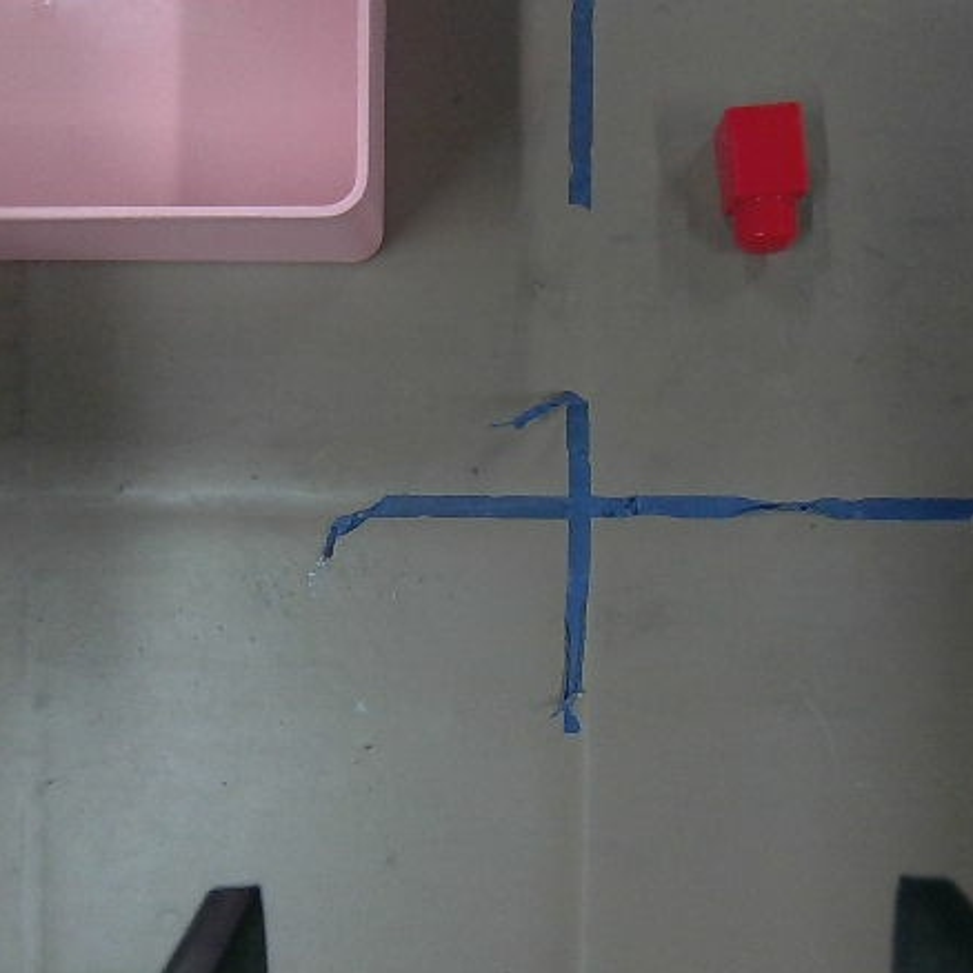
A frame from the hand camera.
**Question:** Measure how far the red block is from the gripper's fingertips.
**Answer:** Approx. 35.3 cm

